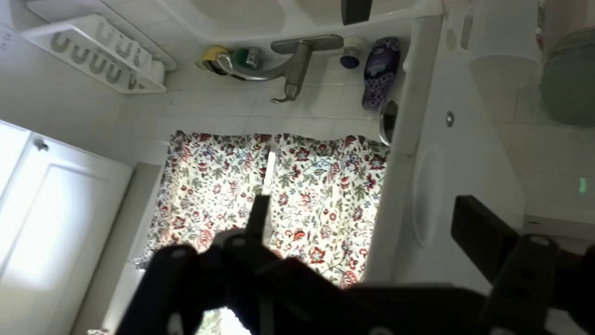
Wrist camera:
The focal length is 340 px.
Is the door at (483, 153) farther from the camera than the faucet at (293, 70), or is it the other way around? The faucet.
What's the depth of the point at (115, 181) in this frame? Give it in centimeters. 140.9 cm.
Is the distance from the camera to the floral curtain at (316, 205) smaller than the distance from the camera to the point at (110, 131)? Yep.
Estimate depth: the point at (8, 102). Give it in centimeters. 130.0 cm.
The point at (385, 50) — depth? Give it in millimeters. 963 mm.
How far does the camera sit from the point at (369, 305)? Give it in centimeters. 8.5 cm.
